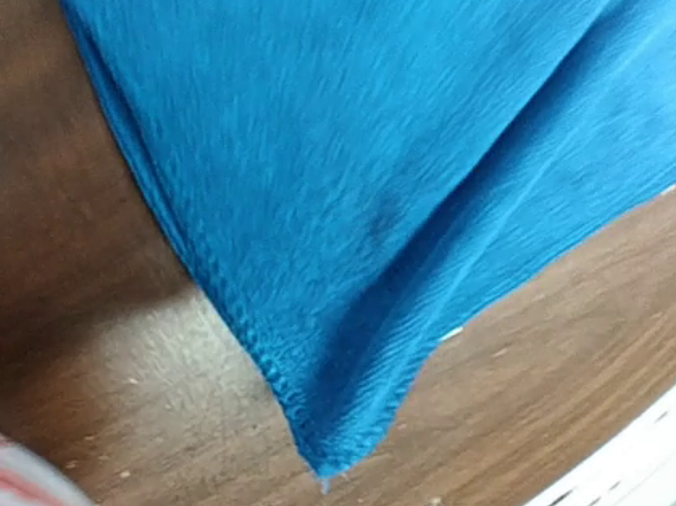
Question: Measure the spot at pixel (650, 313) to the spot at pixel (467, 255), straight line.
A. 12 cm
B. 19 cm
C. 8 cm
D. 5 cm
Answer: A

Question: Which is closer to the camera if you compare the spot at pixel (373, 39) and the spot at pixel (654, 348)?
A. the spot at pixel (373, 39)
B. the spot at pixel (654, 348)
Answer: A

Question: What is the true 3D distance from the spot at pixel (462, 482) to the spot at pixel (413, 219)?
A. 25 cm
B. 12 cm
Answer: B

